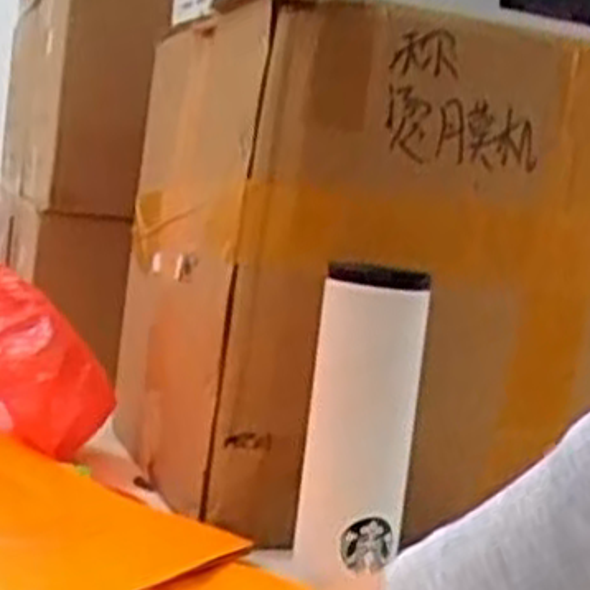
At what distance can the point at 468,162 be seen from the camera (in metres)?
0.801

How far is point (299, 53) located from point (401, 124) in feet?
0.280

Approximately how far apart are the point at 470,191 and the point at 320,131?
11.9 centimetres

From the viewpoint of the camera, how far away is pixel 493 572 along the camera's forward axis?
29.7cm

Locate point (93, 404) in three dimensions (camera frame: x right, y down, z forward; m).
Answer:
(-0.171, 0.093, 0.954)

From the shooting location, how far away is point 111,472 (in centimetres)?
101.8

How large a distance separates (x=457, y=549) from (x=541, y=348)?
58.4 cm

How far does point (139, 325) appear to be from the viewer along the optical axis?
1.045 metres

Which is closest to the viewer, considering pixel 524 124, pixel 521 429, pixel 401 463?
pixel 401 463

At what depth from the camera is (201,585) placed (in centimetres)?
70.1

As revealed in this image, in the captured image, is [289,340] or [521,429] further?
[521,429]

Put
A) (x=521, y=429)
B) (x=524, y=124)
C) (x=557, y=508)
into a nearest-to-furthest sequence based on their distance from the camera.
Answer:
(x=557, y=508), (x=524, y=124), (x=521, y=429)

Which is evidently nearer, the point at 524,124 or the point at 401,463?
the point at 401,463

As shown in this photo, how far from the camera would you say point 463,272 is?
82.7cm

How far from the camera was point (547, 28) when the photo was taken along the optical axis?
2.759ft

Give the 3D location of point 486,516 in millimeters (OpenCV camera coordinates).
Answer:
(54, 62, 320)

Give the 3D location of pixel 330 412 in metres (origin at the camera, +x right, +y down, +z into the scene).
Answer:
(0.023, 0.077, 0.741)

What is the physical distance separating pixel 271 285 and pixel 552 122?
0.240m

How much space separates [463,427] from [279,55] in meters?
0.317

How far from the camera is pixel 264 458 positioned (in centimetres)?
80.4

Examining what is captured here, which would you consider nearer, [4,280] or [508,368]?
[508,368]

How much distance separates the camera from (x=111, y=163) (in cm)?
127.4

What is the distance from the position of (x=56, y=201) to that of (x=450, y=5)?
22.13 inches
